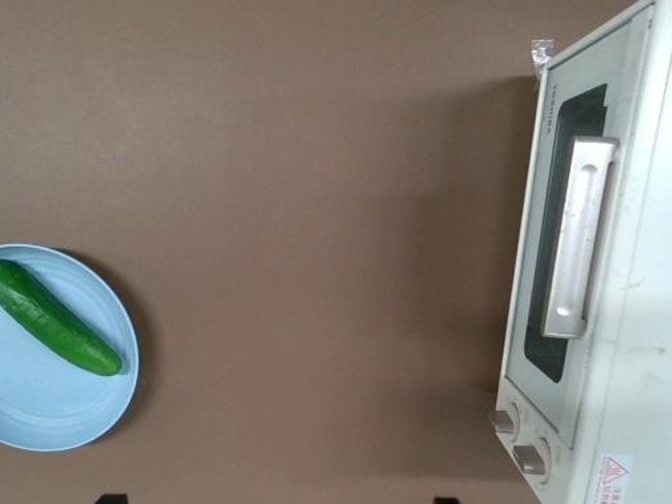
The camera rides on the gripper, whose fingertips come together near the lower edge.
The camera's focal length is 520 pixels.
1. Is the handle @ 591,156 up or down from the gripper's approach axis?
up
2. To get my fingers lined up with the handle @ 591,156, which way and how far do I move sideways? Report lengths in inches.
7.2 in right
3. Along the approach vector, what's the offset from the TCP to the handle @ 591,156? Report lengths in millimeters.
197 mm
